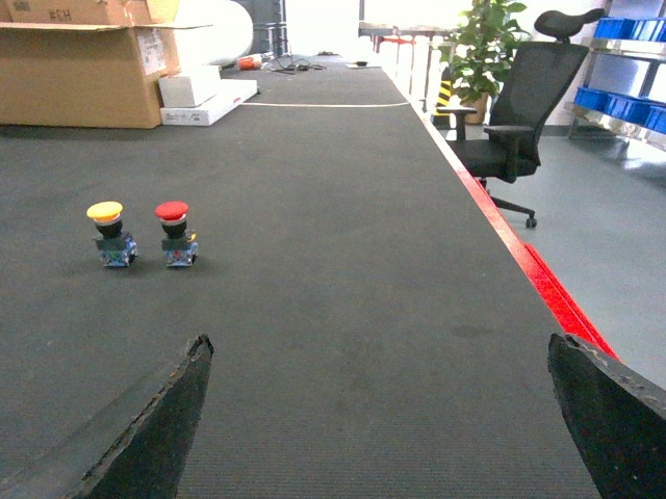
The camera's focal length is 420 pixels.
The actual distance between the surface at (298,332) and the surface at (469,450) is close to 19.2cm.
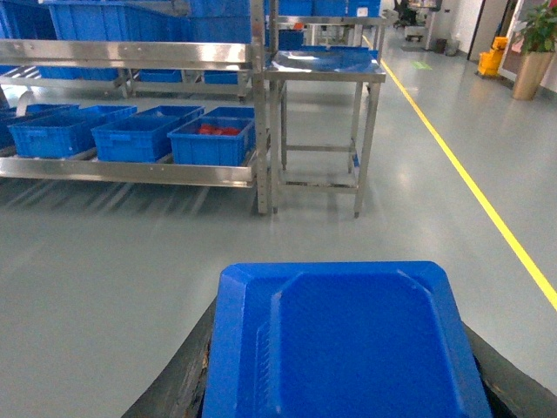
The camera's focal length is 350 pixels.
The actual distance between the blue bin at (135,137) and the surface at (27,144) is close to 58.4cm.
